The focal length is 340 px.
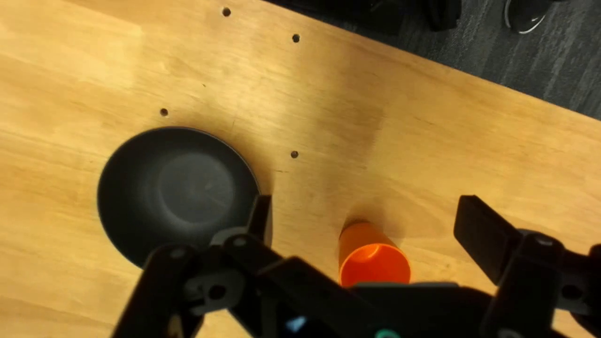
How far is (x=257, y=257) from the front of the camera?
0.350 ft

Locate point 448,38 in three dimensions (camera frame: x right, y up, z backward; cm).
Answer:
(47.7, 42.8, -112.1)

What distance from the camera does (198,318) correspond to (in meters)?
0.113

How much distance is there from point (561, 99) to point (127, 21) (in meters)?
1.341

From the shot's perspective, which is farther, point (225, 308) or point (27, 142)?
point (27, 142)

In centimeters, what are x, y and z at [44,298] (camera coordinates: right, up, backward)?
(-35.1, -17.6, -47.1)

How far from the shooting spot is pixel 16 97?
40.6 cm

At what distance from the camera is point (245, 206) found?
426 mm

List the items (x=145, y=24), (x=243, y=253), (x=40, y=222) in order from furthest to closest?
(x=40, y=222) → (x=145, y=24) → (x=243, y=253)

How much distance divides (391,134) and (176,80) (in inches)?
10.31

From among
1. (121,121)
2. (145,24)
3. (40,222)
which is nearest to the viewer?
(145,24)

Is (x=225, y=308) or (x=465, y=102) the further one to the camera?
(x=465, y=102)

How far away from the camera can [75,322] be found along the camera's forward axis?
1.572 ft

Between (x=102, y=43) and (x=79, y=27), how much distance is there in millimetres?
29

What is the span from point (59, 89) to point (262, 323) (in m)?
0.431

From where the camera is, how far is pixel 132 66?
39.7 centimetres

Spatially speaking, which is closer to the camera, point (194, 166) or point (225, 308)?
point (225, 308)

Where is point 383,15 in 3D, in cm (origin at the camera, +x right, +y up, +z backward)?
(26.3, 49.6, -110.1)

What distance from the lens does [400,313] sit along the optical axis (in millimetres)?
84

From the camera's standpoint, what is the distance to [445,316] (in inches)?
3.32

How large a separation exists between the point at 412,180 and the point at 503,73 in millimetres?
959

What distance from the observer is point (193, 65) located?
397mm

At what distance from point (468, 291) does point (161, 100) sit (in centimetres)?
39.4
